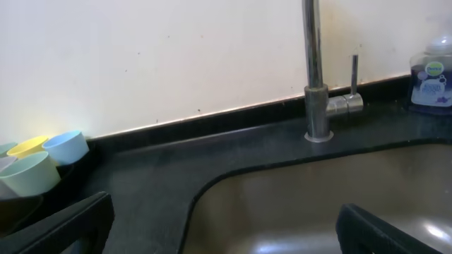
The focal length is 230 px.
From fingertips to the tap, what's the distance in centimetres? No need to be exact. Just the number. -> 36
